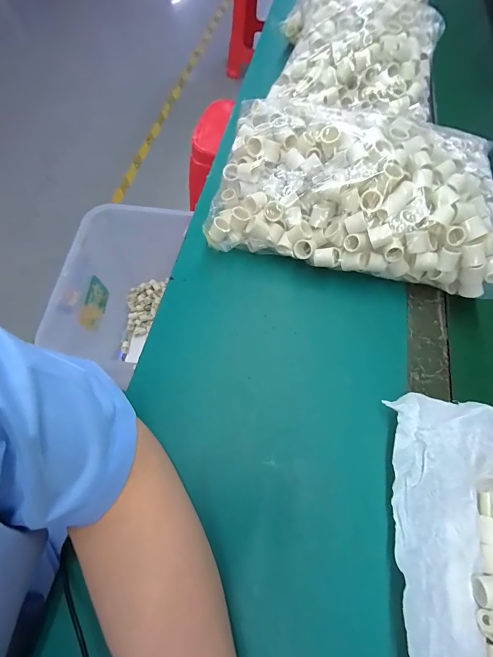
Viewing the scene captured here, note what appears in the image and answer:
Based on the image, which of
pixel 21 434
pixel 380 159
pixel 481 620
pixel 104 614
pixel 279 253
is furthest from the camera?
pixel 279 253

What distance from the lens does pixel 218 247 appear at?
41.6cm

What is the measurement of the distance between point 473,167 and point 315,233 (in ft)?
0.661

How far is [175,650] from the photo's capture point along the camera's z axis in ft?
0.713

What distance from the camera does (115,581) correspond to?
22.3 centimetres

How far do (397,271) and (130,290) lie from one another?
0.956 metres

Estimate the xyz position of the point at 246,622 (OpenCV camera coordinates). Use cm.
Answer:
(0.0, 25.1, 27.0)

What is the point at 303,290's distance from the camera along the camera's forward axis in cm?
41.0

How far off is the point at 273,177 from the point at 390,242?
0.554 feet

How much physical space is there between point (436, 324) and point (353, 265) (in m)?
0.130

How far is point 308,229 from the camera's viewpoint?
0.400 m

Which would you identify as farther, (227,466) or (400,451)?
(227,466)

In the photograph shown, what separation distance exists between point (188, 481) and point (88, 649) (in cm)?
14.3

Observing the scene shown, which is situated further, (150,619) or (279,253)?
(279,253)

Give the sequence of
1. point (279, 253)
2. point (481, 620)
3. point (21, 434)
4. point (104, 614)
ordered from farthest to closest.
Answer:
point (279, 253)
point (481, 620)
point (104, 614)
point (21, 434)

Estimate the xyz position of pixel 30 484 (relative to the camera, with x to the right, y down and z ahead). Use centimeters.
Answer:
(-12.5, 9.0, 18.8)

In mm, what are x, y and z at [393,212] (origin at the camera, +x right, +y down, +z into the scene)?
(162, -128, 354)

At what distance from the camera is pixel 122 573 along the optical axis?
0.225 metres

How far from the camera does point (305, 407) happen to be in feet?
1.154

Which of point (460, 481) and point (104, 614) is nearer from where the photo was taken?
point (104, 614)

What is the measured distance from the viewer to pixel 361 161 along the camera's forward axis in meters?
0.367

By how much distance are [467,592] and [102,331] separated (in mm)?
1098

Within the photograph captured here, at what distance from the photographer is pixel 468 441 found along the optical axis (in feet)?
0.972
